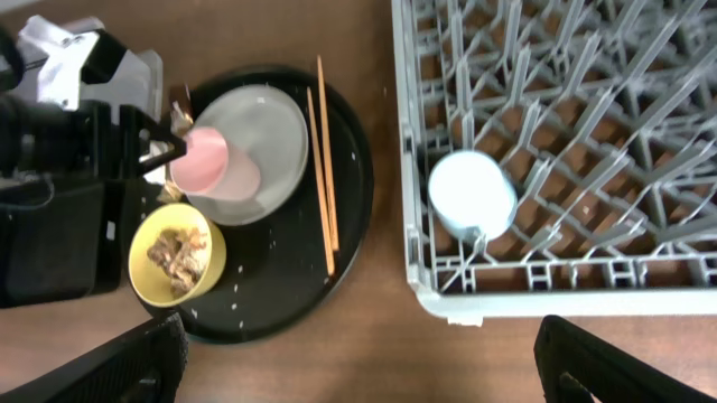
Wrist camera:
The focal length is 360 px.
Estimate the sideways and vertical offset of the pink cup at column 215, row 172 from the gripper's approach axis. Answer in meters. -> Left by 0.152 meters; down by 0.064 meters.
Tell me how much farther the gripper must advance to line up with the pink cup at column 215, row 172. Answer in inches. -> About 11.6 inches.
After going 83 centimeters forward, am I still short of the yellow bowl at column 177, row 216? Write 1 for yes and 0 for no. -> 0
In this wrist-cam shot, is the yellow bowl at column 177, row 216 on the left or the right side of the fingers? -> Left.
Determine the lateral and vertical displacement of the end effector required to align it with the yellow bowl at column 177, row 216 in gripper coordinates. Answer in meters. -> Left by 0.227 meters; down by 0.138 meters.
